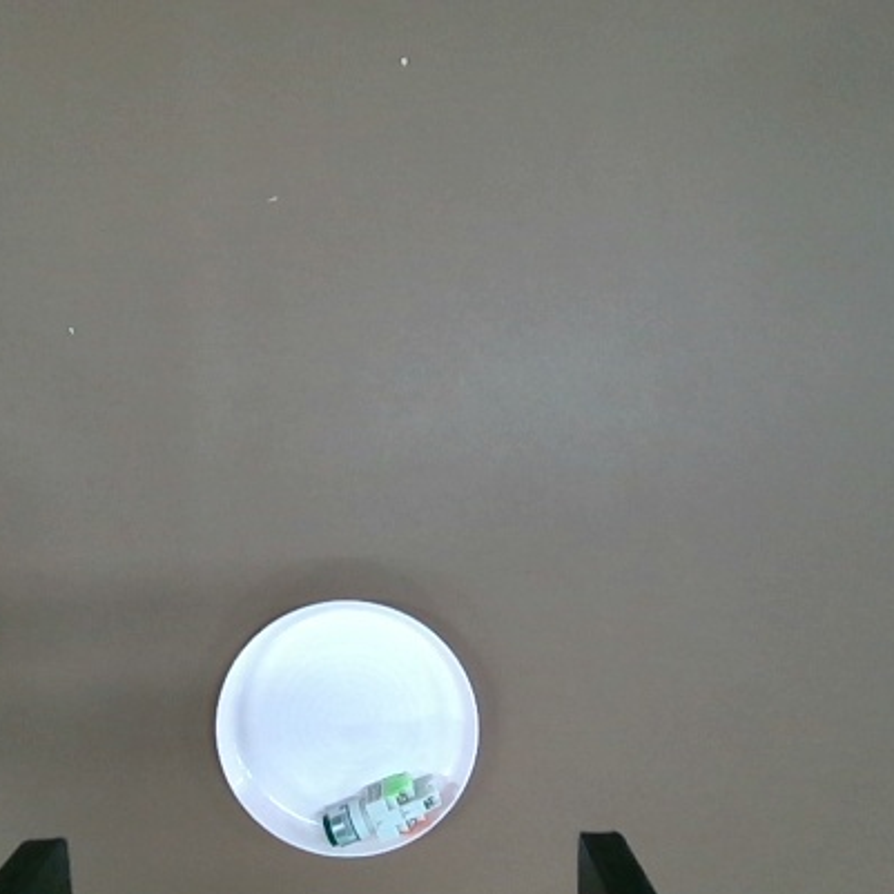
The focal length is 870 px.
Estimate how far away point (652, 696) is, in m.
0.618
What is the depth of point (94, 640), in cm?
61.8
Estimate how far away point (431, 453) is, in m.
0.606
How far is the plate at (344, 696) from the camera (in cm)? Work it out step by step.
Physical span ~ 18.4 cm
Opposite edges: (217, 729), (478, 729)
Span in the image = 478 - 217 = 261 px
Distance = focal length * physical span / span in the image = 870 * 18.4 / 261 = 61.3 cm
